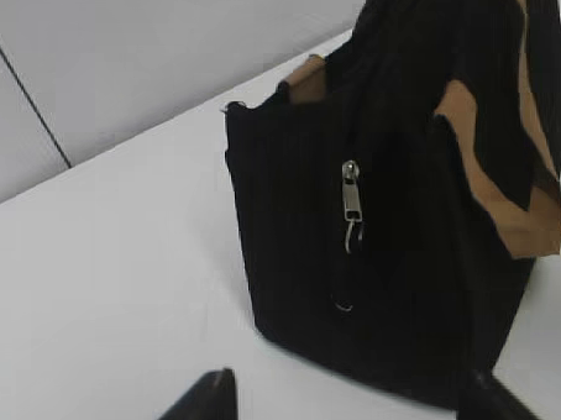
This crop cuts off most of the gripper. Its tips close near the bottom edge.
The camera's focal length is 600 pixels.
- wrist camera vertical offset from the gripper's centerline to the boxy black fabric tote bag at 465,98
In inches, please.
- 1.7 inches up
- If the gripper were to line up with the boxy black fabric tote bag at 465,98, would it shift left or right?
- right
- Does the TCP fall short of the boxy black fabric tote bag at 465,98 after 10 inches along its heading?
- no
